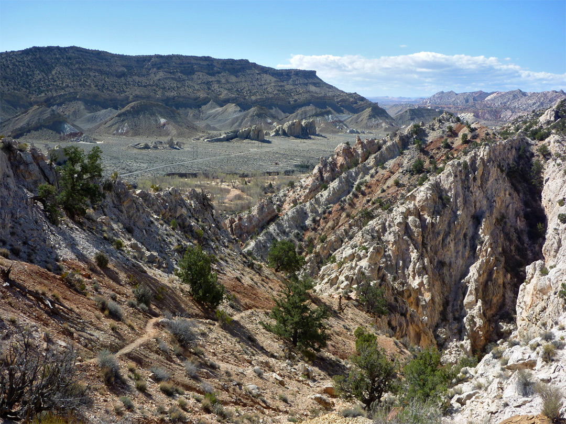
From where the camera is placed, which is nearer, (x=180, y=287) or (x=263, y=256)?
(x=180, y=287)

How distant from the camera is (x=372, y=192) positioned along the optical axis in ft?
141

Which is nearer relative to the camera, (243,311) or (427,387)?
(427,387)

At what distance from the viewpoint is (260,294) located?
24156 millimetres

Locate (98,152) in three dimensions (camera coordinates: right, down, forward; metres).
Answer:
(-9.57, -3.11, 20.83)

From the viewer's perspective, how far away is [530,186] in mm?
37031

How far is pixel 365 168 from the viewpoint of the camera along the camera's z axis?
46.9m

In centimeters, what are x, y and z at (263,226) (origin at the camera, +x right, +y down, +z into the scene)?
(-230, 175, 4703)

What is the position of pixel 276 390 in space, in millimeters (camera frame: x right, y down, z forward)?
(-225, 6137, 13828)

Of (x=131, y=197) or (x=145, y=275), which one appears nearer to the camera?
(x=145, y=275)

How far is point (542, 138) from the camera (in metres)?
40.9

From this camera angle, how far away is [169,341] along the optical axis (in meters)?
13.8

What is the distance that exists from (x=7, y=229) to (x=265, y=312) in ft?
41.4

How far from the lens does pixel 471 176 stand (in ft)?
116

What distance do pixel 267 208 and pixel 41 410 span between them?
41.2m

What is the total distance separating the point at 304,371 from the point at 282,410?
13.2ft

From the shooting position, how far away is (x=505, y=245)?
33188mm

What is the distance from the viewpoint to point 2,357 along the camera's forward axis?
8.59 metres

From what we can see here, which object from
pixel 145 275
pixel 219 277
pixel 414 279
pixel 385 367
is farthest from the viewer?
pixel 414 279

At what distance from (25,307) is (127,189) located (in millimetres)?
13818

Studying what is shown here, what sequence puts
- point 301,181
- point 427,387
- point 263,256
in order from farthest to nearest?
point 301,181, point 263,256, point 427,387

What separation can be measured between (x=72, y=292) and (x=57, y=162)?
1164cm

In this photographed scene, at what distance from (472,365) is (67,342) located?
14493mm
